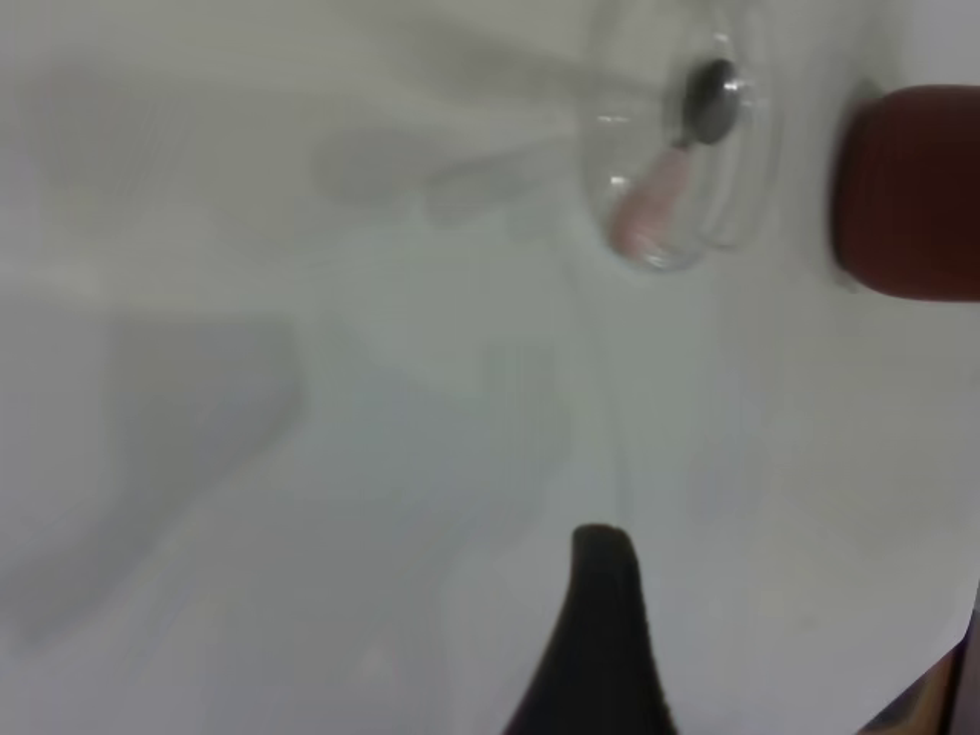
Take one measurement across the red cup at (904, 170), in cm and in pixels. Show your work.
Real size ≈ 8.8 cm
Edge pixels: (904, 89), (904, 297)
Apparent size = 297 - 89 = 208 px
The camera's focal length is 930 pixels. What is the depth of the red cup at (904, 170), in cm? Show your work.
Depth = focal length * real size / apparent size = 930 * 8.8 / 208 = 39.3 cm
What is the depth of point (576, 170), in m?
0.26
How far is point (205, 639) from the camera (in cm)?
18.7
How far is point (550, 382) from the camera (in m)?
0.27
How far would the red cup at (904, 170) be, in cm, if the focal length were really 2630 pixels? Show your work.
Depth = focal length * real size / apparent size = 2630 * 8.8 / 208 = 111.3 cm
